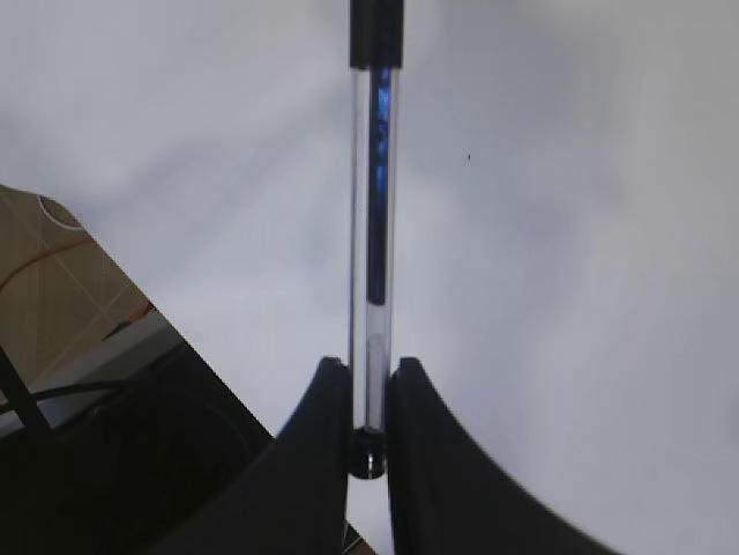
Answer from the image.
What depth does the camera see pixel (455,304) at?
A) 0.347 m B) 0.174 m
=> A) 0.347 m
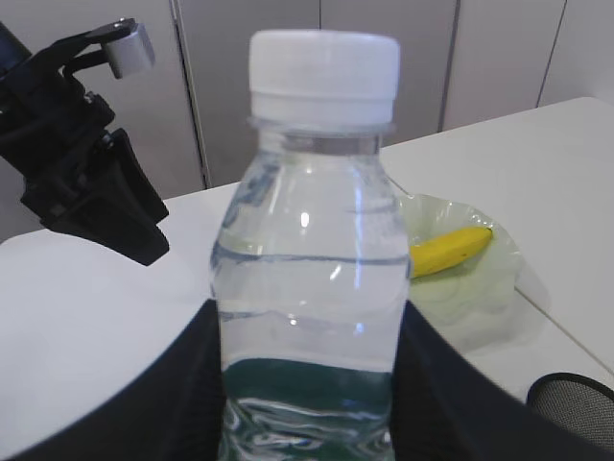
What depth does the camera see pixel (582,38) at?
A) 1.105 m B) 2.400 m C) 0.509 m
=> A) 1.105 m
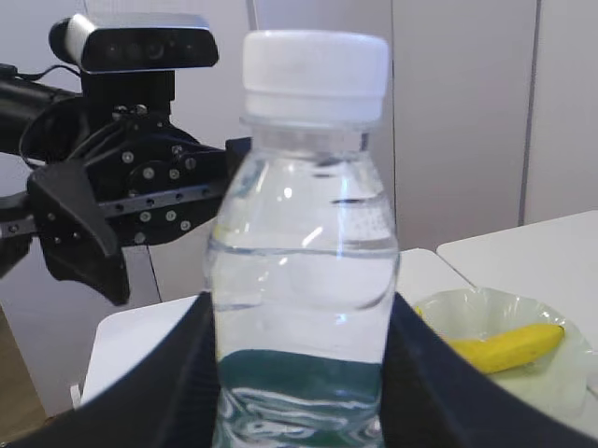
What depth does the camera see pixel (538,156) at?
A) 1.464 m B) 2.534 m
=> A) 1.464 m
